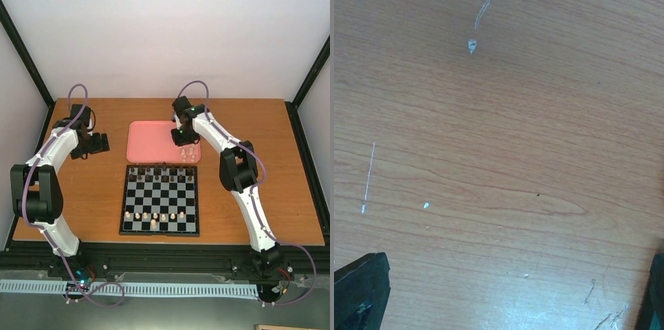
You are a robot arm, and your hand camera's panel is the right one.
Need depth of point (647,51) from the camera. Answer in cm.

It's about 18 cm away.

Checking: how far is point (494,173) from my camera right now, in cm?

It's about 19 cm away.

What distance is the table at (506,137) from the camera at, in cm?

Maybe 19 cm.

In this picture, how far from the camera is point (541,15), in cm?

Approximately 18 cm.

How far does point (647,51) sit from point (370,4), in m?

Roughly 0.18 m.

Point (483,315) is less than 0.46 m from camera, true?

Yes.

